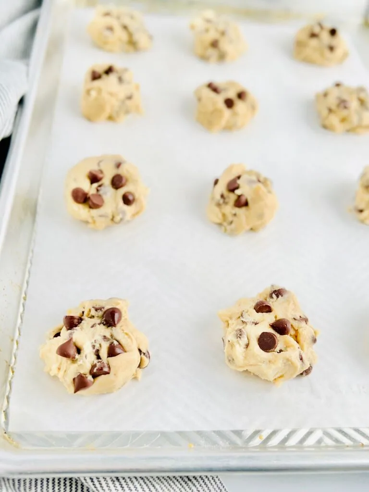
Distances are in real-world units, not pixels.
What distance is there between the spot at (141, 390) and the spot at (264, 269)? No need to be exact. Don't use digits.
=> Ten centimetres.
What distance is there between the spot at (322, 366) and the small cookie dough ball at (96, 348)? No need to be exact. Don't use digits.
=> Eleven centimetres.
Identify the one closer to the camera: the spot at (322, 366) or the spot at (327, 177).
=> The spot at (322, 366).
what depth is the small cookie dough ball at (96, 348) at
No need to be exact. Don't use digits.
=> Thirty-five centimetres.
